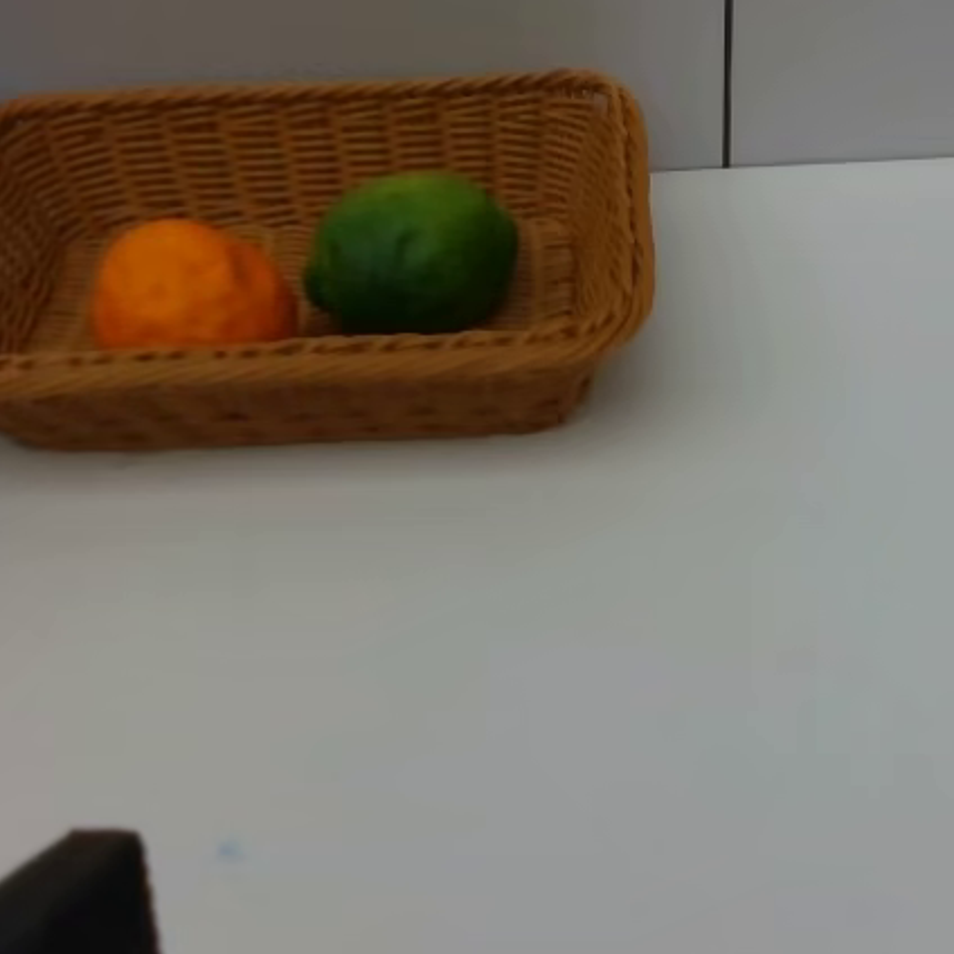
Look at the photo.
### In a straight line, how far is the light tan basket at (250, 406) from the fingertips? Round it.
43 centimeters

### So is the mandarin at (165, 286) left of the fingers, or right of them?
left

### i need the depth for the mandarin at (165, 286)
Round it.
51 centimeters

